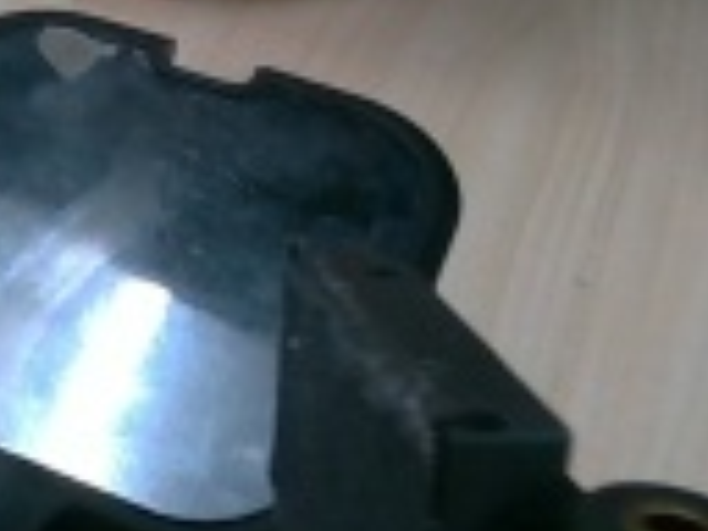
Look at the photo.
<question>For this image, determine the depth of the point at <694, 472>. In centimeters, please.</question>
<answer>25.3 cm.</answer>
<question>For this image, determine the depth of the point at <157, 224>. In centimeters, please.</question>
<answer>15.3 cm.</answer>
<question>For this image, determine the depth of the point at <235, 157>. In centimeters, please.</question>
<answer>16.1 cm.</answer>
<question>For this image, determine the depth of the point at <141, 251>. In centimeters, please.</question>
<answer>14.9 cm.</answer>
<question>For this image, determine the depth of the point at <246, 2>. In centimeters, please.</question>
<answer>32.3 cm.</answer>
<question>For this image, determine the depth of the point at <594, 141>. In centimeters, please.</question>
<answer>31.1 cm.</answer>
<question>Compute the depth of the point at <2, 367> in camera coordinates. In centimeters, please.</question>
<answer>13.2 cm.</answer>
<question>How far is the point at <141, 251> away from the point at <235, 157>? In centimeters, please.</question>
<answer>2.0 cm.</answer>
